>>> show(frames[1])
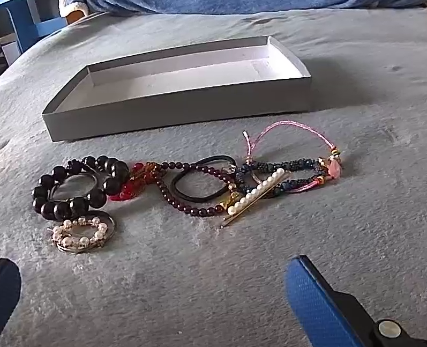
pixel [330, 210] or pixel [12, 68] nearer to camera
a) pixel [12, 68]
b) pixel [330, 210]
b
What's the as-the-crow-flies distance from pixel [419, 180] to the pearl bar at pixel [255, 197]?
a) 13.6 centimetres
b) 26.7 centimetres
a
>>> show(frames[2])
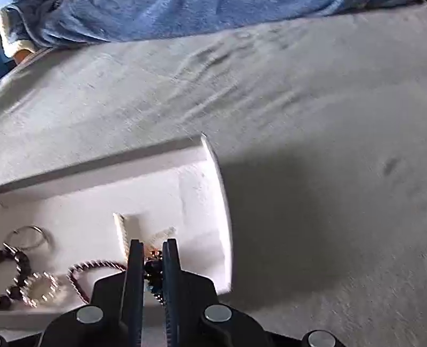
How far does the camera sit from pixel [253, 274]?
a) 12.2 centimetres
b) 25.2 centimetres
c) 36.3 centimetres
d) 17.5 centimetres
b
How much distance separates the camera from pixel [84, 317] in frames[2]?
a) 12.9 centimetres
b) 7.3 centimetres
b
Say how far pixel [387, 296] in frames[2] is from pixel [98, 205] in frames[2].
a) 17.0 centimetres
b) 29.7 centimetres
b
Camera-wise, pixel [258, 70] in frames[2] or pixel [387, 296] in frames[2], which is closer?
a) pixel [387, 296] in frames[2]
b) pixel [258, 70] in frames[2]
a
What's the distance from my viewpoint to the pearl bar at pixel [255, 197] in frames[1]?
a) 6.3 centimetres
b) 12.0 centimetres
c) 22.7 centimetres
c
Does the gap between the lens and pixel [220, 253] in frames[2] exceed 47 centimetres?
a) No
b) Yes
a
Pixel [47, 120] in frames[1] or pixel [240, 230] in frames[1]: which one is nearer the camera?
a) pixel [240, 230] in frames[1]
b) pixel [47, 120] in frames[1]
a
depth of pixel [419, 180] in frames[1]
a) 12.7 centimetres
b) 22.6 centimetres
b
